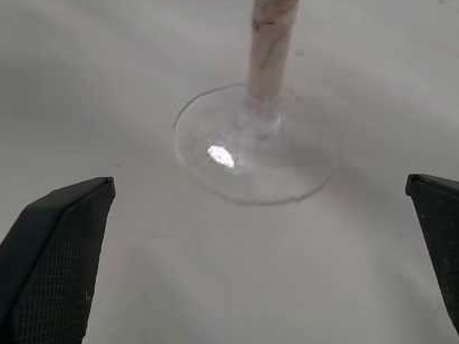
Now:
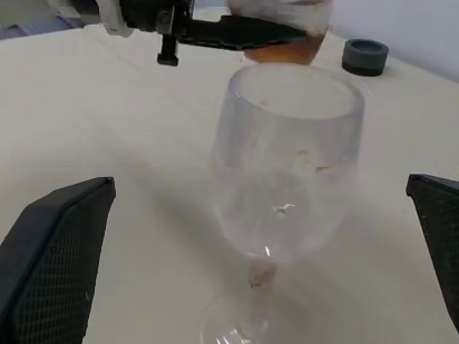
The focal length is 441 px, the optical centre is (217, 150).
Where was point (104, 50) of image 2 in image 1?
out of view
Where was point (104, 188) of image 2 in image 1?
on the gripper
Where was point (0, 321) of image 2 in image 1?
on the gripper
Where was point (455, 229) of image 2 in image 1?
on the gripper
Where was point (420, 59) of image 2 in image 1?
out of view
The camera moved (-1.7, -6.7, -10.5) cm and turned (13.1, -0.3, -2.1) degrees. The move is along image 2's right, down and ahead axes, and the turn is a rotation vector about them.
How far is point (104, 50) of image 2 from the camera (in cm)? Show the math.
In image 1: out of view, so can't triangulate
Estimated depth ≈ 66.0 cm
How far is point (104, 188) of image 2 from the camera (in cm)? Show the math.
In image 1: it moves with the camera, so can't triangulate
Estimated depth ≈ 9.6 cm
